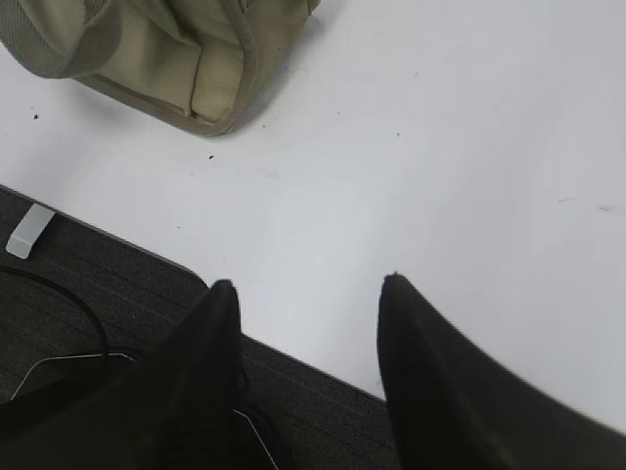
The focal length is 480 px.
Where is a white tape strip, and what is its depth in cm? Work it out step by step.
Pixel: (29, 230)
Edge pixels: (18, 224), (40, 237)
Apparent size = √((40 - 18)² + (237 - 224)²) = 26 px
Actual size ≈ 5.8 cm
Depth = focal length × actual size / apparent size = 480 × 5.8 / 26 = 107.1 cm
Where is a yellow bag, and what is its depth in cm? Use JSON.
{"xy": [148, 50], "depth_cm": 33.8}
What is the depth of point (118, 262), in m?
1.034
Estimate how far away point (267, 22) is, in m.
0.349
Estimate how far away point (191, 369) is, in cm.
7.9
